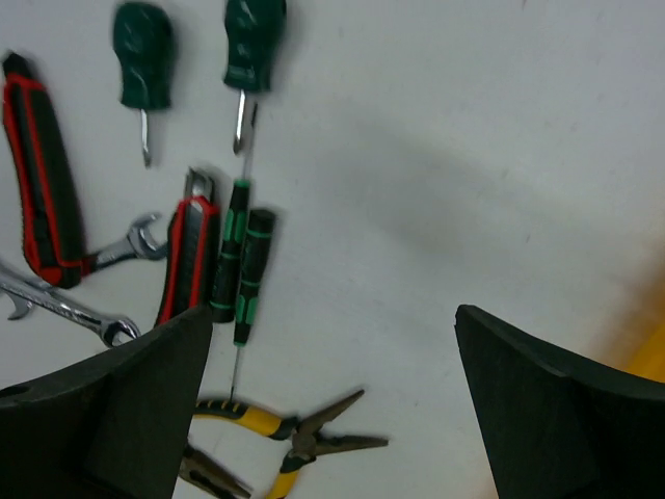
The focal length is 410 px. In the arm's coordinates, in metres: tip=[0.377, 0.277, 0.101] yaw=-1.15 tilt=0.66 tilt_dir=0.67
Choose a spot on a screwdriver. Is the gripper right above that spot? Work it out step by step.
Screwdriver: pixel (143, 46)
Spot straight below the gripper: (369, 251)
Gap right in the image ≈ -0.128 m
Gap up in the image ≈ 0.124 m
Image right, in the arm's axes = (cos(yaw), sin(yaw)) = (cos(-1.15), sin(-1.15)) = (0.408, -0.913)
Image up, in the arm's axes = (-sin(yaw), cos(yaw)) = (0.913, 0.408)
Move = gap right * image right + gap up * image up = -0.128 * (0.408, -0.913) + 0.124 * (0.913, 0.408) = (0.061, 0.167) m
Goal = tip + move = (0.377, 0.277) + (0.061, 0.167) = (0.438, 0.444) m
Distance to move = sqrt(0.061^2 + 0.167^2) = 0.178 m
Lined up (within 0.02 m)? 0.178 >= 0.02, so no
